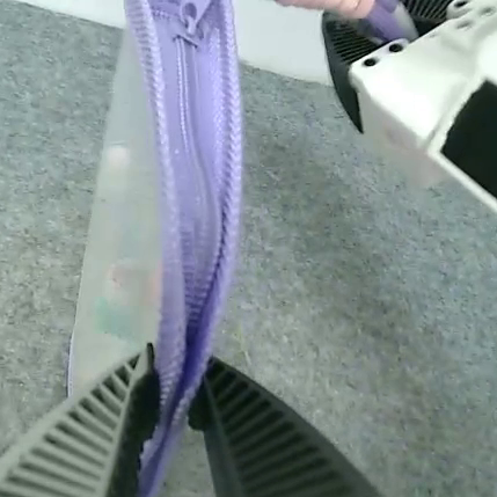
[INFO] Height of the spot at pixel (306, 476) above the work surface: 0.218 meters.
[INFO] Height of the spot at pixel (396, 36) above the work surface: 0.192 meters.
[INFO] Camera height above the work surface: 0.295 meters.
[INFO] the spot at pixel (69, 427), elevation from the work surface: 0.196 meters.
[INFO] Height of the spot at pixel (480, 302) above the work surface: 0.000 meters.
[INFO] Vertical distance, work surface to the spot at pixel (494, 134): 0.217 meters.
